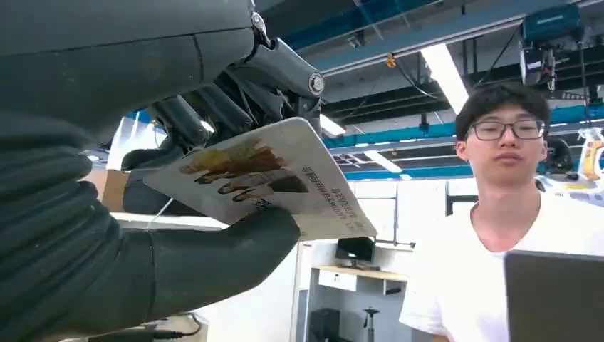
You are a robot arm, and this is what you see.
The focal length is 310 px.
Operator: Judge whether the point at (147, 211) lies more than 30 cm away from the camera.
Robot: Yes.
